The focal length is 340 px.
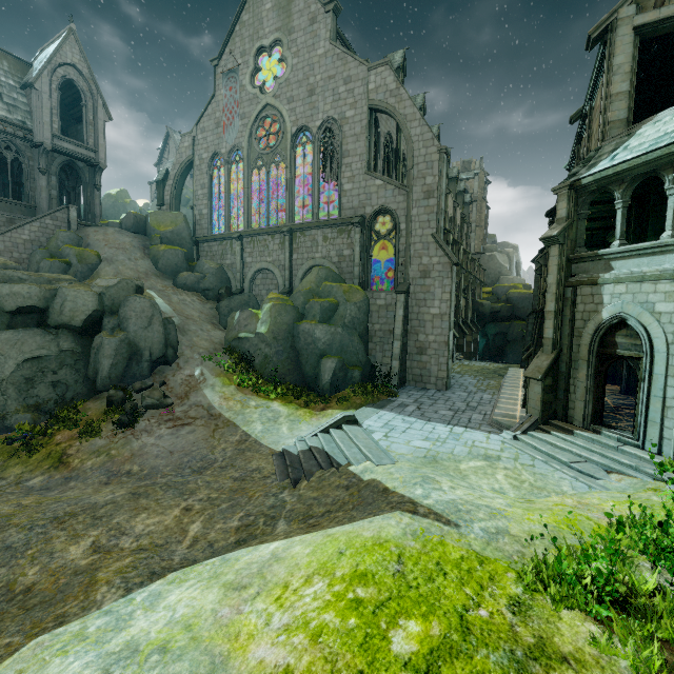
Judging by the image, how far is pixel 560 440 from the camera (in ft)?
37.4

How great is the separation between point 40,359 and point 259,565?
635 inches

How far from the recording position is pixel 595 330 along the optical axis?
1122 cm

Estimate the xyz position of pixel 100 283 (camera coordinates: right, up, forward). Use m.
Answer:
(-11.94, 2.69, 17.02)

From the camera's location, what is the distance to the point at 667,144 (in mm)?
9305

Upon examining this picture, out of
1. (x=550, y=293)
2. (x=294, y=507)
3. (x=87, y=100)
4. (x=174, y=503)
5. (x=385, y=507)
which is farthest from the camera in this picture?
(x=87, y=100)

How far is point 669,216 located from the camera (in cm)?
965

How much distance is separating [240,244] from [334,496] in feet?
74.5

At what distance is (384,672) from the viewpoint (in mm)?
3359

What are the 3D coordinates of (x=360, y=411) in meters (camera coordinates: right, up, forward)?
(1.11, -3.46, 15.72)

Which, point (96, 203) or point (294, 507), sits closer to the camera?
point (294, 507)

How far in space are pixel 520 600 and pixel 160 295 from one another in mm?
23959

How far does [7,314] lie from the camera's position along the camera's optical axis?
1606 cm

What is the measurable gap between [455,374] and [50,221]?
31789 mm

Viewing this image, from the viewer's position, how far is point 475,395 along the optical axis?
19.1 metres

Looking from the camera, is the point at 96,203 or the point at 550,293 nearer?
the point at 550,293

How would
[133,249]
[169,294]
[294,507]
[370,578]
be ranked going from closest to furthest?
[370,578]
[294,507]
[169,294]
[133,249]

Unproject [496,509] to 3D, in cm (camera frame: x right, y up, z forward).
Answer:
(325, -351, 688)

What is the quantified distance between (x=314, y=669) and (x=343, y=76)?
28.0m

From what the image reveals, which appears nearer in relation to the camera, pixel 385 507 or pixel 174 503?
pixel 385 507

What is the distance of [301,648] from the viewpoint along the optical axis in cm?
381

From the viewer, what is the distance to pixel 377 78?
21.1 metres

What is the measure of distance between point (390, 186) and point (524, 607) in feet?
69.9
